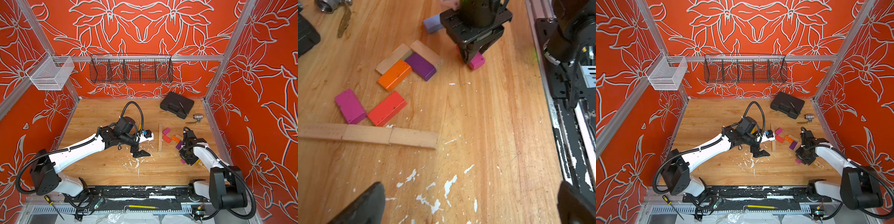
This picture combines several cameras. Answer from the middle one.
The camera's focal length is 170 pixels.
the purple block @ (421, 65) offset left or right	Left 100 mm.
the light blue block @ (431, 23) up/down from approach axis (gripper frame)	Up 38 mm.
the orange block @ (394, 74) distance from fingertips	293 mm.
